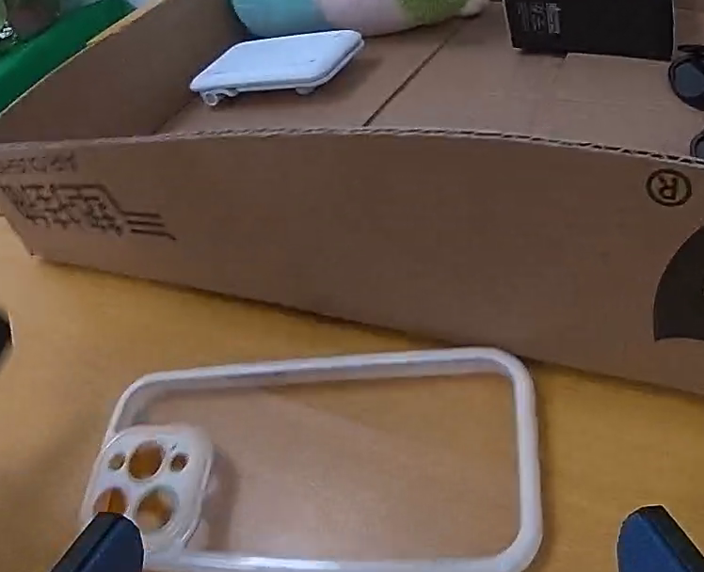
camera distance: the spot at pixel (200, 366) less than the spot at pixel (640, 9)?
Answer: yep
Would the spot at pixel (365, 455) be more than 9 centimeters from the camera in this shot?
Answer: yep
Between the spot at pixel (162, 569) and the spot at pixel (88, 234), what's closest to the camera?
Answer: spot at pixel (162, 569)
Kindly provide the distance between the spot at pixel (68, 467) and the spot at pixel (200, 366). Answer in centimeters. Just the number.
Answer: 6.7
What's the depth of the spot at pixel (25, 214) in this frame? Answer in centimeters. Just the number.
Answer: 26.9
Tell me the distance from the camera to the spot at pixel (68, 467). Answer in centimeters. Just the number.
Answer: 19.8
